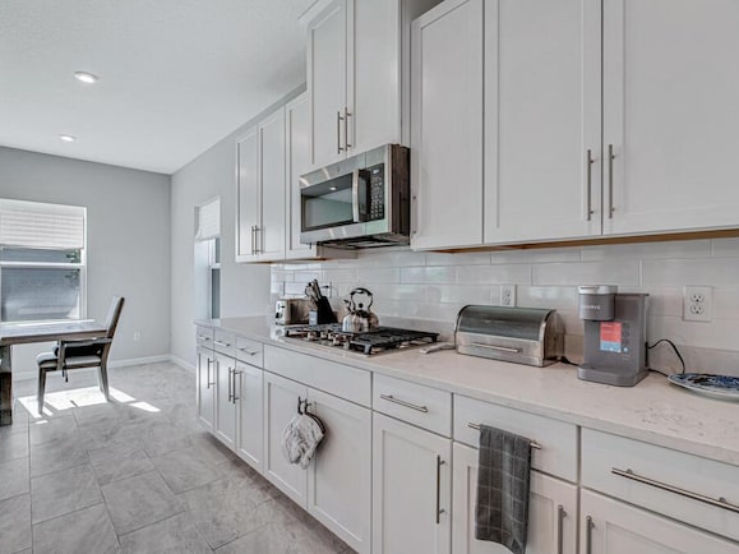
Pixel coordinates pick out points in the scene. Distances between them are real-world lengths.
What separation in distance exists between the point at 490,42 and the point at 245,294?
127 inches

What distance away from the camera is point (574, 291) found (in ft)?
5.27

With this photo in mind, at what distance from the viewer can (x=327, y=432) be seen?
6.09ft

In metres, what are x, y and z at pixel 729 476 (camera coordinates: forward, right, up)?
(0.81, 0.75, -0.42)

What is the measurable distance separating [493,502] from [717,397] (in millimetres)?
690

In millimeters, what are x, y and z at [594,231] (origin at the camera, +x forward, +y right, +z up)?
(1273, 733, 147)

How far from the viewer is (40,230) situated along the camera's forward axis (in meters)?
5.01

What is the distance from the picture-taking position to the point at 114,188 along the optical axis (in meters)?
5.50

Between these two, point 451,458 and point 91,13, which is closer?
point 451,458

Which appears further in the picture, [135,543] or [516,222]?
[135,543]

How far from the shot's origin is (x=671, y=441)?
856 millimetres

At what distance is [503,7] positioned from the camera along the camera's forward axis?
1.49m

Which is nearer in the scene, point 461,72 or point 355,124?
point 461,72

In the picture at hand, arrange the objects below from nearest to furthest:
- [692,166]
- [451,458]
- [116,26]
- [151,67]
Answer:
[692,166], [451,458], [116,26], [151,67]

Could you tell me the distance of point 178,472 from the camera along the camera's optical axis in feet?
8.48

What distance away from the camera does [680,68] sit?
1.11m

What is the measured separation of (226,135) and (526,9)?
144 inches

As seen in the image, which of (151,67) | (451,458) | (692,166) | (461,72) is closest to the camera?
(692,166)

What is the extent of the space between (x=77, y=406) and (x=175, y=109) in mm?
2974

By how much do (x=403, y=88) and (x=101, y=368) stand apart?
13.6 ft

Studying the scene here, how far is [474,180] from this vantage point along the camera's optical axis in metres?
1.60

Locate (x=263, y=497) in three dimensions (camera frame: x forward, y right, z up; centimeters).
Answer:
(228, -60, -126)

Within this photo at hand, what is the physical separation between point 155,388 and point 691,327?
483 centimetres
